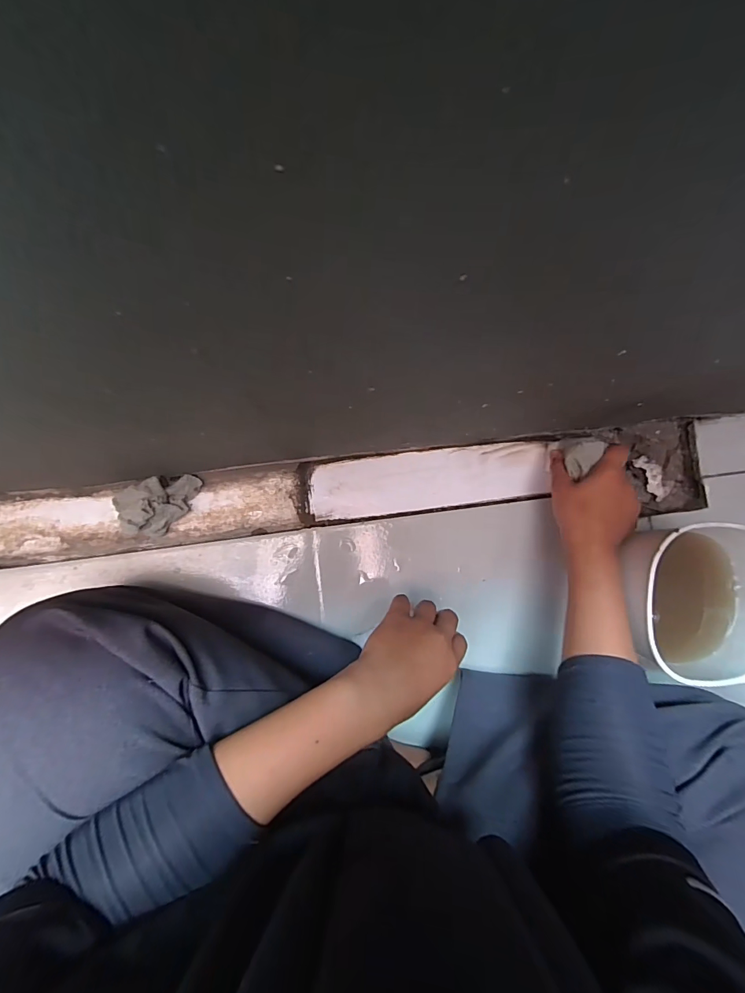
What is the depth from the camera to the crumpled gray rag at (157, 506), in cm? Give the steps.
Edge pixels: (118, 520), (203, 484)
Physical span across the view ≈ 9.4 cm
Apparent span = √((203 − 118)² + (520 − 484)²) = 92 px
Focal length ≈ 420 px
Depth = focal length × physical span / apparent span = 420 × 9.4 / 92 = 42.9 cm
